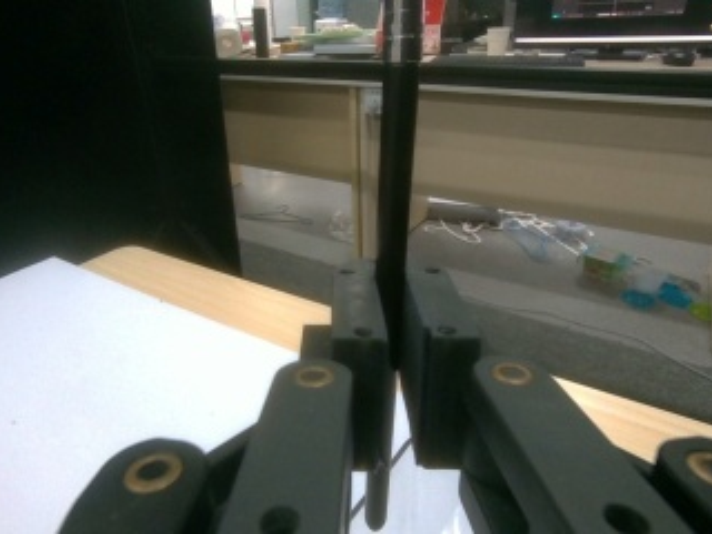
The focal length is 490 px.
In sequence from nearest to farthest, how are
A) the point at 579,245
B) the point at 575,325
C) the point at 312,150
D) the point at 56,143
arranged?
1. the point at 56,143
2. the point at 575,325
3. the point at 312,150
4. the point at 579,245

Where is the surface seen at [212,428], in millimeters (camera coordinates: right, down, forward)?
(-98, 110, 325)

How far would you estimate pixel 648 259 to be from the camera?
5.856ft

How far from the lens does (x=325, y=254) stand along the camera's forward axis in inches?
74.62

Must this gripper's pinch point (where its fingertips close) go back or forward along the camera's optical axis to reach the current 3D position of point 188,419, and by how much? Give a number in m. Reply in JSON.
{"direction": "forward", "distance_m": 0.220}

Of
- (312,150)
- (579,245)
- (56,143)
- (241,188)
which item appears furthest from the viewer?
(241,188)

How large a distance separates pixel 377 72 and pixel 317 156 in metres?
0.686

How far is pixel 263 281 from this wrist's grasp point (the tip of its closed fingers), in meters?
1.665

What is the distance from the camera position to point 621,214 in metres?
1.319

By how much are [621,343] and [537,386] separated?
1555 millimetres

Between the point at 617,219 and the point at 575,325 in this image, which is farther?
the point at 575,325

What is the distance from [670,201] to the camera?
1.244 metres

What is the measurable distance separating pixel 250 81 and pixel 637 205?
4.175 feet

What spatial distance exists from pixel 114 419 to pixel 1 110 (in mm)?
848

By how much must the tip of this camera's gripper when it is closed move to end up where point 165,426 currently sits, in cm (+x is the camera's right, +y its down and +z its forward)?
(-13.6, 10.3, 21.5)

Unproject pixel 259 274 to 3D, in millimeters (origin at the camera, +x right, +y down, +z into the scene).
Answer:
(-359, 29, 1786)

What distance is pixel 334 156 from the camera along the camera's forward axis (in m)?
1.661

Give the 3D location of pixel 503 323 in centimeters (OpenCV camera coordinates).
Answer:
(45.8, 17.6, 151.4)

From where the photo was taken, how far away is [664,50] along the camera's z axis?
1.402 meters

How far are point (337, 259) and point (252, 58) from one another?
0.852 meters

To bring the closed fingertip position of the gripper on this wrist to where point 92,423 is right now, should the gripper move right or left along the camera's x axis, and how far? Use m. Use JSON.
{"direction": "left", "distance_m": 0.189}

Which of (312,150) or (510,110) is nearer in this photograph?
(510,110)

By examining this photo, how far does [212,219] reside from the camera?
1.377 meters

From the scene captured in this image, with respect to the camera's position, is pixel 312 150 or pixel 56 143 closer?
pixel 56 143

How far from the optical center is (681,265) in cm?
174.1

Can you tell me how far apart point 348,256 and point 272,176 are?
1073 millimetres

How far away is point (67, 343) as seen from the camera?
41.1cm
